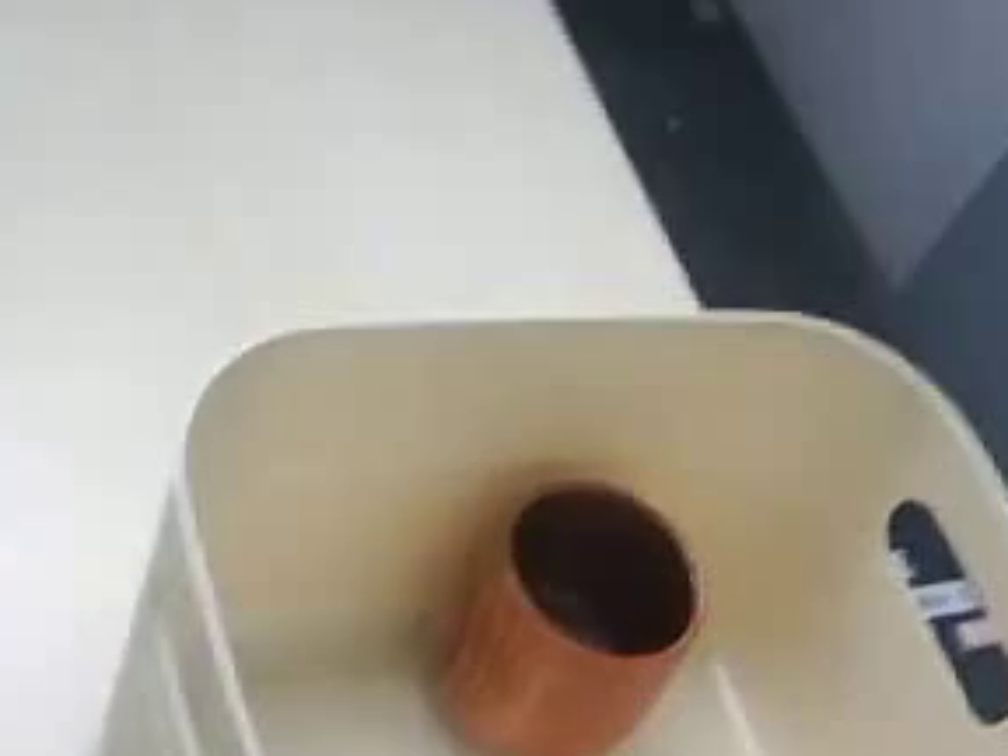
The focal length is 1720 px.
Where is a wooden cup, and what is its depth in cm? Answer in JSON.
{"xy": [582, 607], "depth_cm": 55.1}
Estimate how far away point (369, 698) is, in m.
0.543
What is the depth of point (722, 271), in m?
1.088
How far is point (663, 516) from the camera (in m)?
0.544
